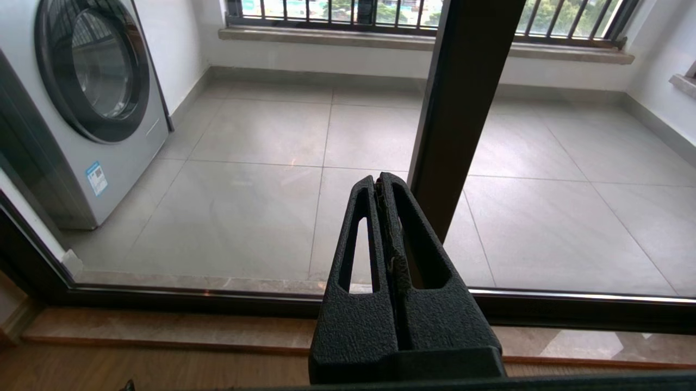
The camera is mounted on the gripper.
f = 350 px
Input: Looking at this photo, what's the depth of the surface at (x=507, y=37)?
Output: ~41.4 cm
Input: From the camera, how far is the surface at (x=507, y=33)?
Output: ~41.1 cm
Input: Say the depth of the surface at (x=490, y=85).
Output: ~45.2 cm
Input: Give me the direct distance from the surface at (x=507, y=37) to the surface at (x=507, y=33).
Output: ~0.4 cm
